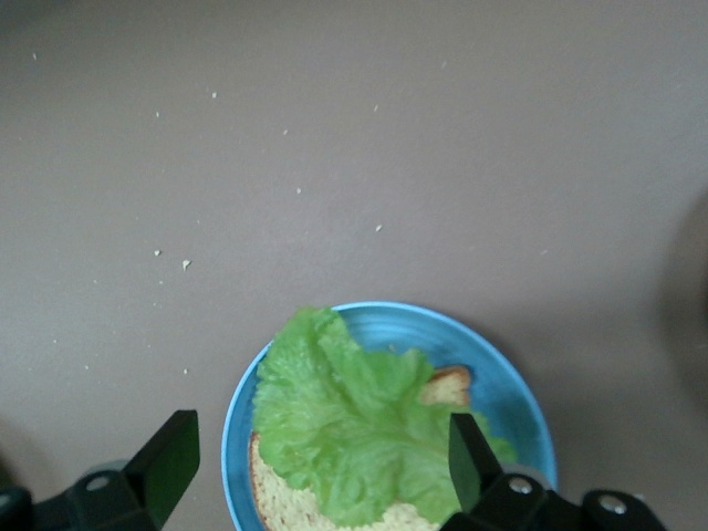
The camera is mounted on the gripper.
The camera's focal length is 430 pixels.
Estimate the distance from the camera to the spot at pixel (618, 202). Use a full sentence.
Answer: The range from the camera to the spot at pixel (618, 202) is 25.7 centimeters.
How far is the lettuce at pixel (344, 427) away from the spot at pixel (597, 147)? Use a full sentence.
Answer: The straight-line distance between the lettuce at pixel (344, 427) and the spot at pixel (597, 147) is 22.8 centimeters.
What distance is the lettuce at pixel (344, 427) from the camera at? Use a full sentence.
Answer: The range from the camera to the lettuce at pixel (344, 427) is 24.8 centimeters.
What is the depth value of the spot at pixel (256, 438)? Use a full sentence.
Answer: The camera is separated from the spot at pixel (256, 438) by 27.4 centimeters.
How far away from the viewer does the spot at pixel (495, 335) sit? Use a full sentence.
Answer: Seen from the camera, the spot at pixel (495, 335) lies at a depth of 27.0 centimeters.
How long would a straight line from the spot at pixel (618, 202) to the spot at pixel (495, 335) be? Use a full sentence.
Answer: The distance from the spot at pixel (618, 202) to the spot at pixel (495, 335) is 11.0 centimeters.
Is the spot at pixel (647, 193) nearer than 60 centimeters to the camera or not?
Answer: yes
